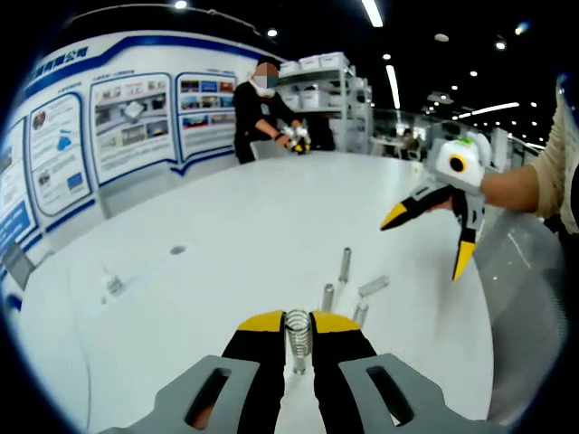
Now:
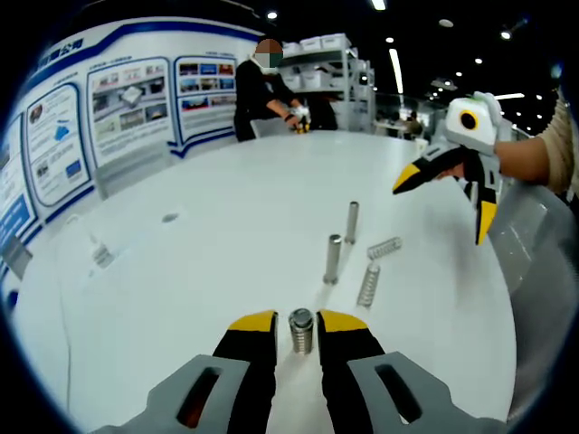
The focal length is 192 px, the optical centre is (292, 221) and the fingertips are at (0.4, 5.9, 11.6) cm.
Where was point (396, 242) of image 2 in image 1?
[385, 280]
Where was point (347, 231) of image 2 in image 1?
[341, 272]
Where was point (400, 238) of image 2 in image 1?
[388, 276]
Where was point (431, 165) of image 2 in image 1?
[419, 204]
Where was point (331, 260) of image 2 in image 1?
[326, 304]
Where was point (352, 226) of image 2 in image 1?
[345, 268]
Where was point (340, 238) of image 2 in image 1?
[333, 285]
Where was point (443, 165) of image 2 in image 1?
[431, 203]
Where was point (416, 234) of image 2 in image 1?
[404, 269]
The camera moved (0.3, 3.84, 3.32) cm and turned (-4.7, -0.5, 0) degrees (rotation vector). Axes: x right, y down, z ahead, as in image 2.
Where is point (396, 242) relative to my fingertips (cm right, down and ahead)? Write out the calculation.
In image 1: (385, 280)
Lens distortion: too large to triangulate
Estimated depth ~ 22.7 cm
Right of the camera ~ 13.8 cm
Down from the camera ~ 2.8 cm
Offset = (right, down, depth) - fingertips = (13.8, 2.8, 22.7) - (0.4, 5.9, 11.6) = (13.4, -3.1, 11.1) cm
If I closed now, would that point be between the fingertips? no
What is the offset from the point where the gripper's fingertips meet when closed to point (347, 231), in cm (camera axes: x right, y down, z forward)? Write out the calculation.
In image 1: (341, 272)
Lens distortion: too large to triangulate
Estimated depth ~ 24.0 cm
Right of the camera ~ 7.1 cm
Down from the camera ~ 1.2 cm
Offset = (right, down, depth) - fingertips = (7.1, 1.2, 24.0) - (0.4, 5.9, 11.6) = (6.7, -4.7, 12.4) cm
If I closed now, would that point be between the fingertips? no
